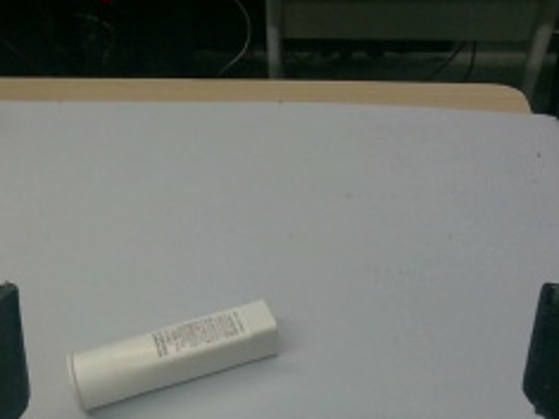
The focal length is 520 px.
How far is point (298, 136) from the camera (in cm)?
37.0
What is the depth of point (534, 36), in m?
1.36
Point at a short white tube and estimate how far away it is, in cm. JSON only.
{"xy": [177, 351], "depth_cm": 21.1}
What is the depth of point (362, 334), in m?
0.23
